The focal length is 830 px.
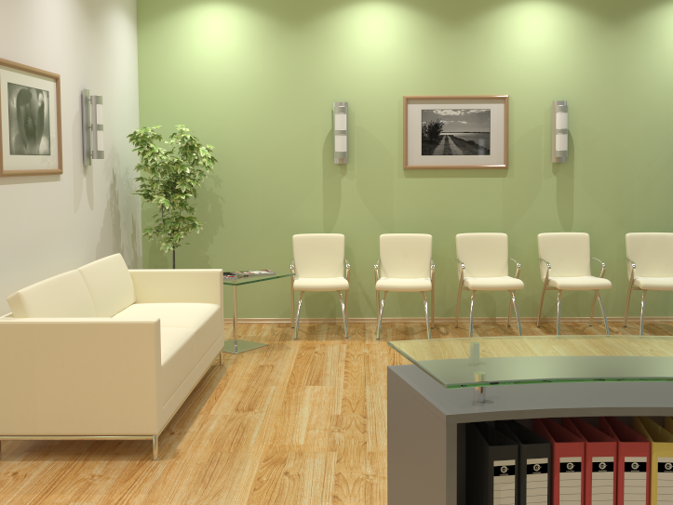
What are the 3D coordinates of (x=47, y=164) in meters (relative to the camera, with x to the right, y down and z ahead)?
(-1.95, -0.60, 5.59)

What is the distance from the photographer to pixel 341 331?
762 centimetres

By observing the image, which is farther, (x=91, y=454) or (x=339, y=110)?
(x=339, y=110)

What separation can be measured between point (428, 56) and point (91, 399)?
4.76m

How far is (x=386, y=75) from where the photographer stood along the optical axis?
7741mm

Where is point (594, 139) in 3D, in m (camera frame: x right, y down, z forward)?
(2.45, -1.08, 7.75)

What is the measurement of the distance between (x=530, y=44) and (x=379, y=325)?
3.01 meters

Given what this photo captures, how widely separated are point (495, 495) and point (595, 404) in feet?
0.89

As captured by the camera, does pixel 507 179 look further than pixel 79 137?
Yes

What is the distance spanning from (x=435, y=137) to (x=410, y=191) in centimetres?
56

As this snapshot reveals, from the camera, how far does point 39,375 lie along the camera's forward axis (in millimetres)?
4363

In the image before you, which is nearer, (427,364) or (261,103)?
(427,364)

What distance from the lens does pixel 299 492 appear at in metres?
3.96

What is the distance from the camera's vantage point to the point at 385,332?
24.8 ft

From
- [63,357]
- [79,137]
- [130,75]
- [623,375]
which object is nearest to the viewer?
[623,375]

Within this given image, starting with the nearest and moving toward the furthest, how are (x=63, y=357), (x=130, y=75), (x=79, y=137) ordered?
1. (x=63, y=357)
2. (x=79, y=137)
3. (x=130, y=75)

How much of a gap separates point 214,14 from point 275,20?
23.0 inches

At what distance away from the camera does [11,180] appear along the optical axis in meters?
5.04

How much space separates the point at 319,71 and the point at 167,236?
7.08 ft

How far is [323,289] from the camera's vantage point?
7238 mm

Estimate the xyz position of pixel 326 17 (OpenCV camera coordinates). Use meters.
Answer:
(-0.10, -2.22, 7.70)

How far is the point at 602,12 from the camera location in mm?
7609

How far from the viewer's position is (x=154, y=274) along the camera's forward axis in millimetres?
6284
